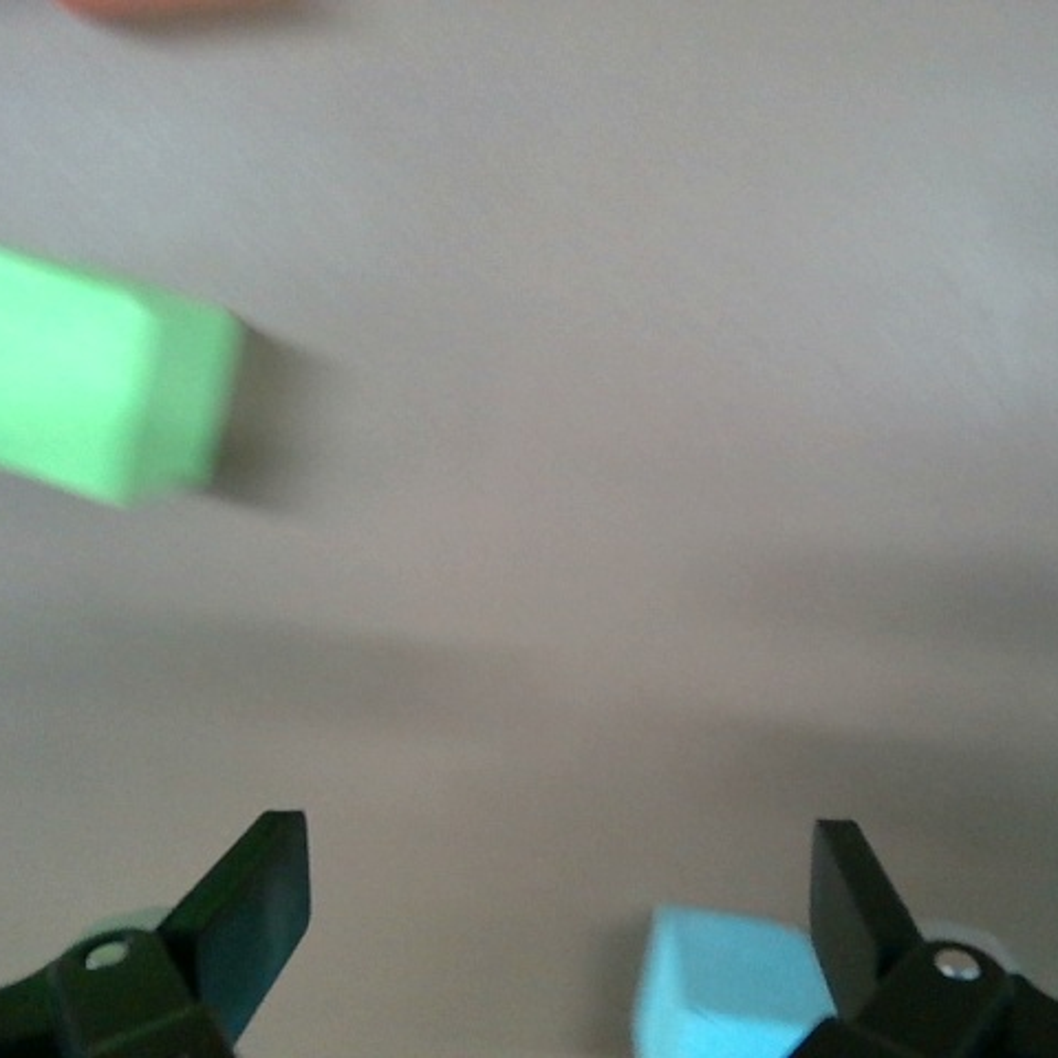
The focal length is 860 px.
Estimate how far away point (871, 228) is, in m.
0.297
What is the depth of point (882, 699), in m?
0.328
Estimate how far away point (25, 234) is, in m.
0.293
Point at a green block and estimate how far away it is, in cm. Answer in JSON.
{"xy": [76, 380], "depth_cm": 24.1}
